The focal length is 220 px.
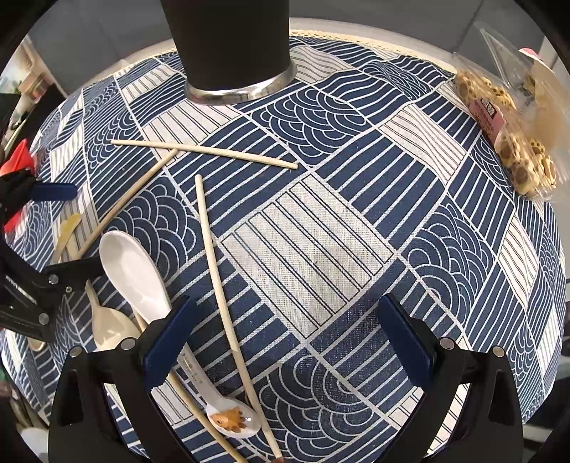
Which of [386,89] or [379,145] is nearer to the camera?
[379,145]

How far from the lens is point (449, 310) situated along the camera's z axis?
0.347 feet

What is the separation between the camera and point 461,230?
4.79 inches

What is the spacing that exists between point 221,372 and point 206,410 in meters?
0.031

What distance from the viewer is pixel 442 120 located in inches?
6.14

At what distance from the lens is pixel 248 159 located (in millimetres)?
140

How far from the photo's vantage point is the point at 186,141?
14.9cm

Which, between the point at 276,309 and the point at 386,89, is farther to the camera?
the point at 386,89

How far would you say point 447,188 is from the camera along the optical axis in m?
0.132

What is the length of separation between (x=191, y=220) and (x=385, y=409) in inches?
6.63

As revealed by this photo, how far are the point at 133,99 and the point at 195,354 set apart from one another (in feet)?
0.913

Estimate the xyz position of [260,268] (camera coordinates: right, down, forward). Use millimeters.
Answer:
(-13, 17, 118)

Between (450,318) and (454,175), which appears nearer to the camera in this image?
(450,318)

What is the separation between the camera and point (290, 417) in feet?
0.301

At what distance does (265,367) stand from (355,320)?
0.054 meters

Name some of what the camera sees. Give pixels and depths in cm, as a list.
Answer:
- cup [232,53]: 12.0 cm

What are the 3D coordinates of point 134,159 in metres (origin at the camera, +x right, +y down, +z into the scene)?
(-0.128, -0.066, 0.148)

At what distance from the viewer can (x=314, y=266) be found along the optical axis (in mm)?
118
